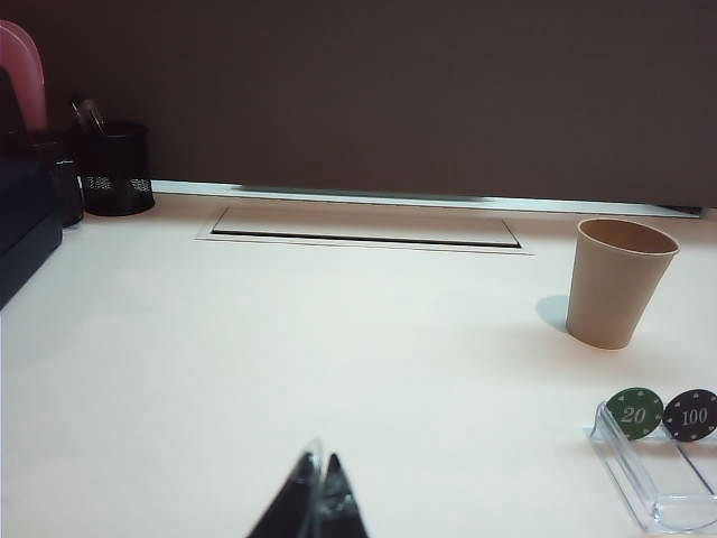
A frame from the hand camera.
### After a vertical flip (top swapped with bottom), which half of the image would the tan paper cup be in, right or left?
right

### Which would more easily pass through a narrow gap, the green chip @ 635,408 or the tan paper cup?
the green chip

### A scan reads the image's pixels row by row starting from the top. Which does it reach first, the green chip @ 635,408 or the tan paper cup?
the tan paper cup

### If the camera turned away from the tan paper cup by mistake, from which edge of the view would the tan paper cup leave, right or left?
right

